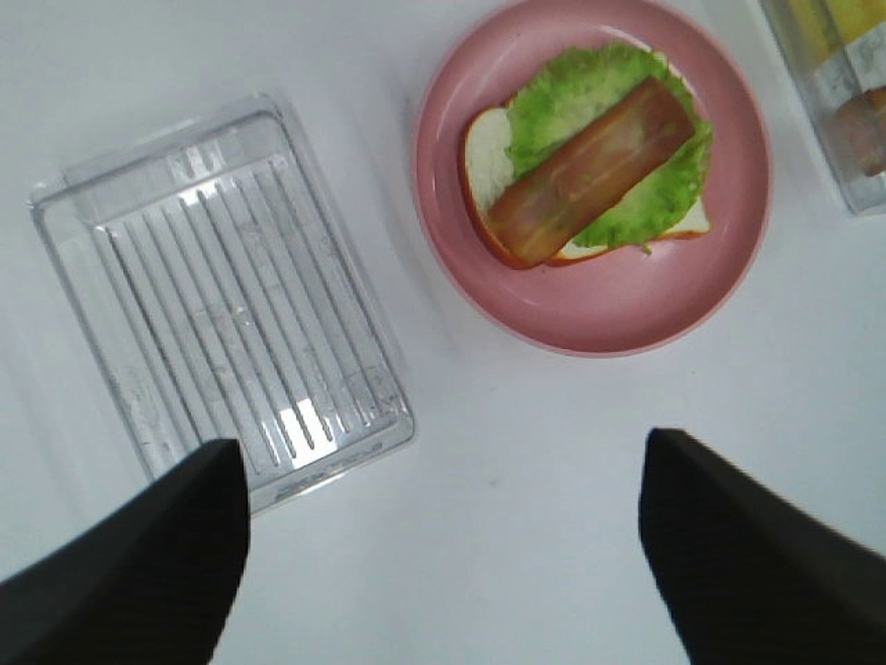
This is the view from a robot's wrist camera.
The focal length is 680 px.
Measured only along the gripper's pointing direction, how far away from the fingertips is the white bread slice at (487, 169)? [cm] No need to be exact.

About 29 centimeters.

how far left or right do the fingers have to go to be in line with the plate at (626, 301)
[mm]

Looks like 116 millimeters to the right.

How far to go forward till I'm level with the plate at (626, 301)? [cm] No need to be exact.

28 centimeters or so.

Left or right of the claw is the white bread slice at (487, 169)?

Should be right.

